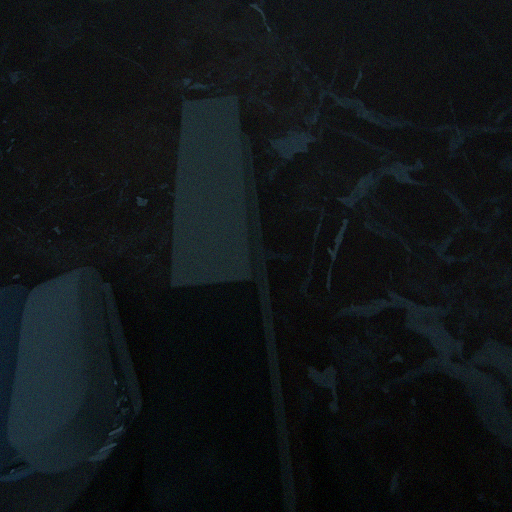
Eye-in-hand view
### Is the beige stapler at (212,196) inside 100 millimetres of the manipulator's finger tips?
yes

